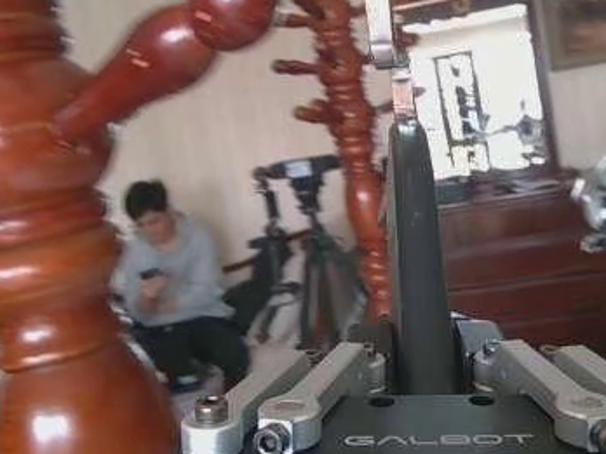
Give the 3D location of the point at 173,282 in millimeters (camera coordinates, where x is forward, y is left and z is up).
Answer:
(3248, 584, -249)

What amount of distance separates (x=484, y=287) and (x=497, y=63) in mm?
1124

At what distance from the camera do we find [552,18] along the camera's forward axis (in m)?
3.217

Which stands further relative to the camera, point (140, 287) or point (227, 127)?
point (227, 127)

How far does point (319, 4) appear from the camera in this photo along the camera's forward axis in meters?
1.167

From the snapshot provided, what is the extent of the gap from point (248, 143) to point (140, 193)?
0.894 m

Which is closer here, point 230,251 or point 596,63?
point 596,63

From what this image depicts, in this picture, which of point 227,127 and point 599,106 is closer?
point 599,106

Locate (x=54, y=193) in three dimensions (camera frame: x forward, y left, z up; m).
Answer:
(0.297, 0.102, 0.014)

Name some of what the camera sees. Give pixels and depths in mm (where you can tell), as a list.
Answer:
- clothes hanger [411, 242]
- red wooden coat stand [14, 206]: 294 mm

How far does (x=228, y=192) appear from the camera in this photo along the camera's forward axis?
3.825m

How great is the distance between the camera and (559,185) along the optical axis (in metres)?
2.981

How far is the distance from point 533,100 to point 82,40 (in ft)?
8.111

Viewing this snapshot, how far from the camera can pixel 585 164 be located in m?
3.314

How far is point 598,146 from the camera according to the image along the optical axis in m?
3.288

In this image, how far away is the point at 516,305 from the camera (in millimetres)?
3081

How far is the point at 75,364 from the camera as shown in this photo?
314 millimetres

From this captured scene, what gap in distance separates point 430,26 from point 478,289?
1326 mm
